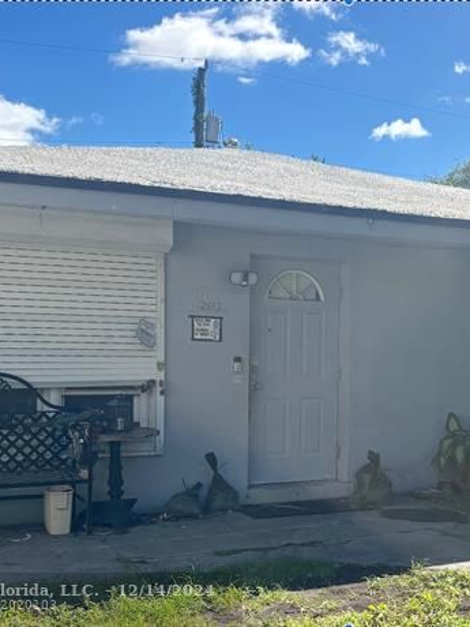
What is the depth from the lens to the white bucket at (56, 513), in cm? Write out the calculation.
Opposite edges: (58, 485), (58, 535)
True size across the view ~ 39.0 cm
Size in pixels = 535 - 485 = 50 px
Focal length ~ 770 px
Depth = focal length * true size / size in pixels = 770 * 39.0 / 50 = 600.6 cm
